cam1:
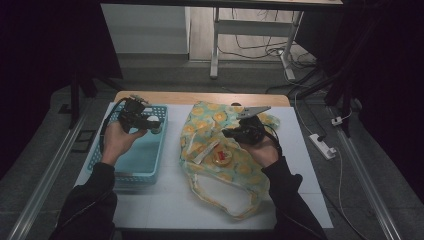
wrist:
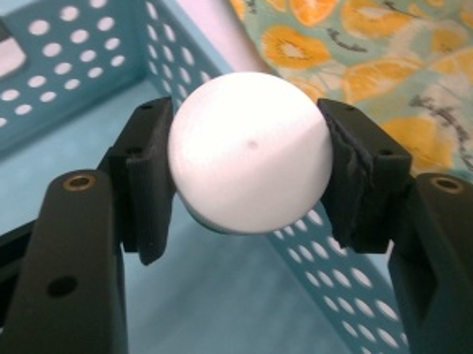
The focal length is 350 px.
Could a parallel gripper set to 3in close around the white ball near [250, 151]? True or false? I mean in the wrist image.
True

